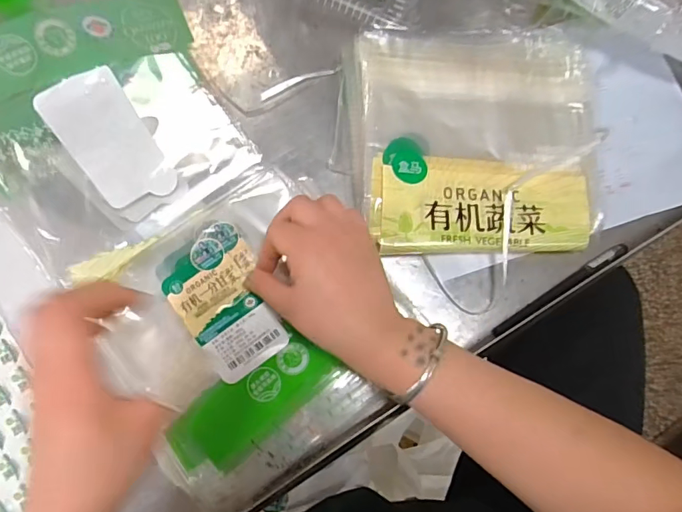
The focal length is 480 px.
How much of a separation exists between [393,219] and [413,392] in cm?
15.2

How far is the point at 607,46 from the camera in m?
0.47

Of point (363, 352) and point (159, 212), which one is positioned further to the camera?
point (159, 212)

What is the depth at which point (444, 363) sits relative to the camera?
1.051ft

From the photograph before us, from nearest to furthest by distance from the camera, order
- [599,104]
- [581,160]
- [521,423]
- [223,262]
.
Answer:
1. [521,423]
2. [223,262]
3. [581,160]
4. [599,104]

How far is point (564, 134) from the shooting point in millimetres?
441

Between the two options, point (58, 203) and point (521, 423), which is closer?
point (521, 423)

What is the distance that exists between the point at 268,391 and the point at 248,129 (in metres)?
0.24

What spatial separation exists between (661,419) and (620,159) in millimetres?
1076

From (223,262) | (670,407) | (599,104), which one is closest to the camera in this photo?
(223,262)

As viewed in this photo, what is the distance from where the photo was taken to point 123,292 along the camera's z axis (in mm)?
275

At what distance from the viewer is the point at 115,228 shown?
41.4 cm

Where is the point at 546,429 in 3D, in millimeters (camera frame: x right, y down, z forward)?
(125, 106, 295)

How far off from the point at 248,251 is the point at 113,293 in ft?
0.46

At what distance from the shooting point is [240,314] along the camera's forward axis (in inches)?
14.99

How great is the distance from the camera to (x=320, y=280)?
0.33 meters

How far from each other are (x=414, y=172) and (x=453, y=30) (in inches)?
6.45

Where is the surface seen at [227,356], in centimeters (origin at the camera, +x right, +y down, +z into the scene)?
(-8.8, 7.8, 37.0)

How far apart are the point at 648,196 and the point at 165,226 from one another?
433mm

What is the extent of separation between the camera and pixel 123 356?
35.8 centimetres

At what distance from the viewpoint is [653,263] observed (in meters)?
1.28

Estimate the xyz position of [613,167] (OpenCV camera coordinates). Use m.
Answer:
(0.254, -0.082, 0.465)

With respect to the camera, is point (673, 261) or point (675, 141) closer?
point (675, 141)
